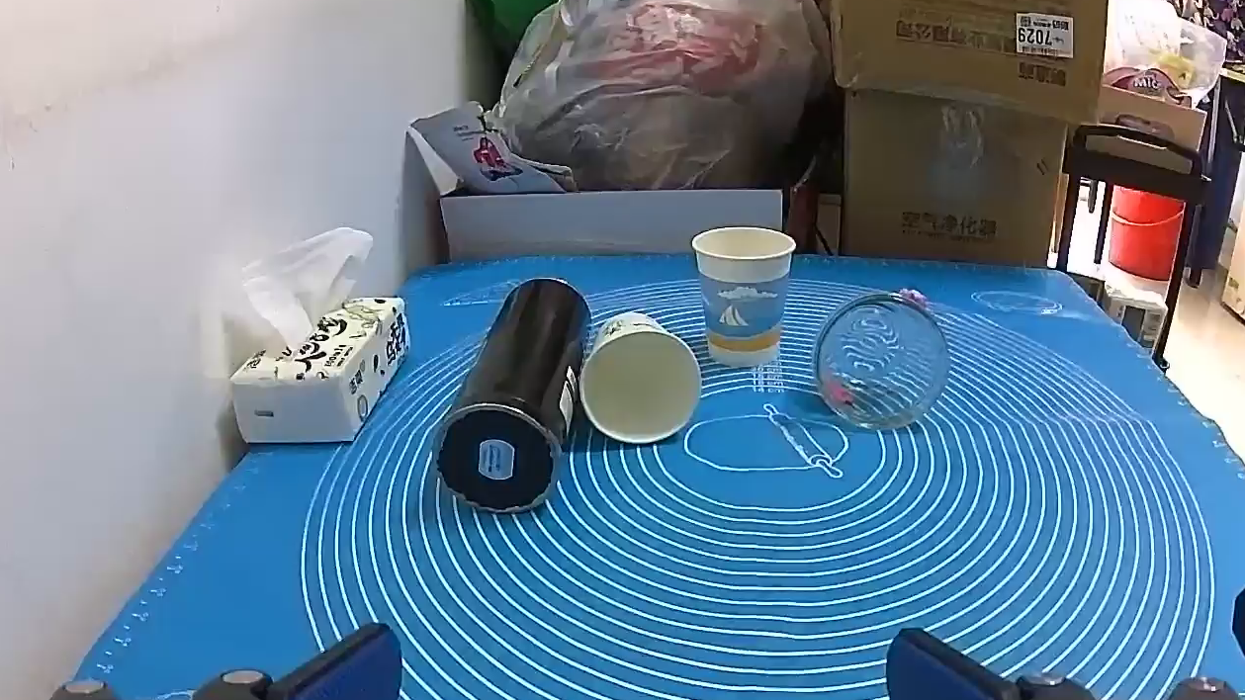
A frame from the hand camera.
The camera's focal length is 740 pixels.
If air were blown at the tissue box @ (312, 393) from the photo's middle outward, which way would the tissue box @ (312, 393) be pushed, left or right?

Left

Sliding the camera sideways to get the tissue box @ (312, 393) out of the shot quickest, which way should it move, left or right?

Right

